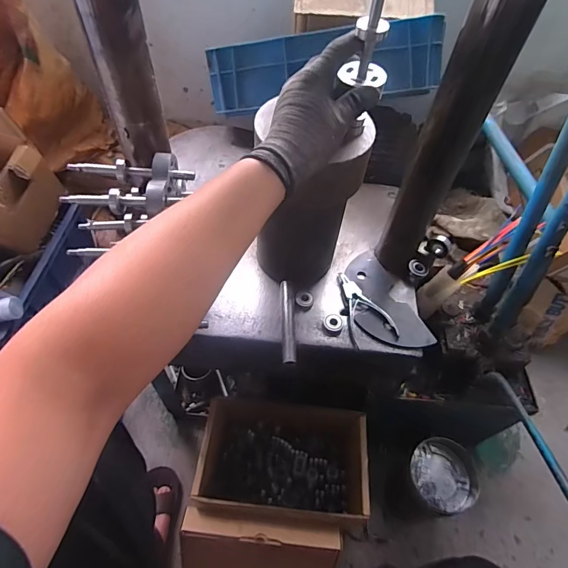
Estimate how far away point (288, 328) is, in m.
0.586
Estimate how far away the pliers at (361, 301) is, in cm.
62.1
